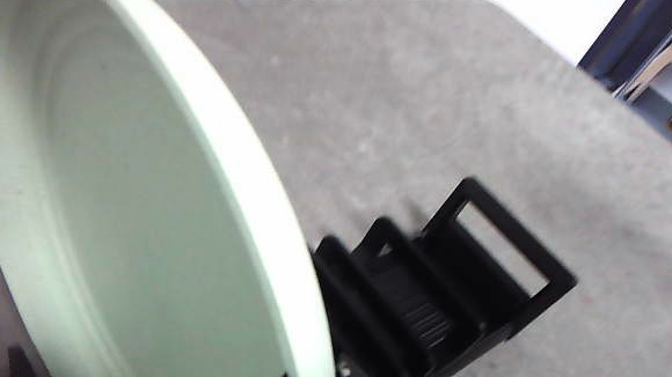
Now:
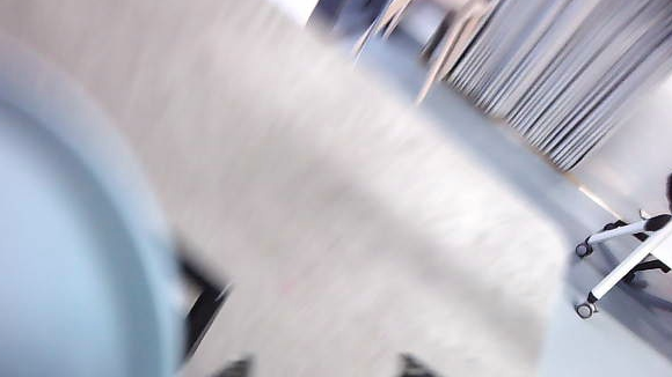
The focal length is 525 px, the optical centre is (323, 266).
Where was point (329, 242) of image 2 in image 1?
[633, 267]
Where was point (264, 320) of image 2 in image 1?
[577, 320]
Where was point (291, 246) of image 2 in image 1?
[598, 263]
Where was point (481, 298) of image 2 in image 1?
out of view
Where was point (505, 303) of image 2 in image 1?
out of view
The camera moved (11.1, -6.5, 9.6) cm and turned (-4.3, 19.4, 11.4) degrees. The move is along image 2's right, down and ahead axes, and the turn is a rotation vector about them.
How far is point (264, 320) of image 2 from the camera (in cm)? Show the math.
Match in image 1: (577, 320)
Lens distortion: small
With the camera's turn undone = (577, 320) rotated by (4.3, -19.4, -11.4) degrees = (384, 247)
Shift in x = 384 − 264 = 120 px
Pixels from centre = 384 − 323 = 61 px
Depth = (focal length × move right − pixels from centre × move ahead) / shift = (525 × 11.1 − 61 × 9.6) / 120 = (5827.5 − 585.6) / 120 = 5241.9 / 120 = 43.7 cm
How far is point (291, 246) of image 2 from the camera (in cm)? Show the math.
Match in image 1: (598, 263)
Lens distortion: small
With the camera's turn undone = (598, 263) rotated by (4.3, -19.4, -11.4) degrees = (392, 193)
Shift in x = 392 − 291 = 101 px
Pixels from centre = 392 − 323 = 69 px
Depth = (focal length × move right − pixels from centre × move ahead) / shift = (525 × 11.1 − 69 × 9.6) / 101 = (5827.5 − 662.4) / 101 = 5165.1 / 101 = 51.1 cm
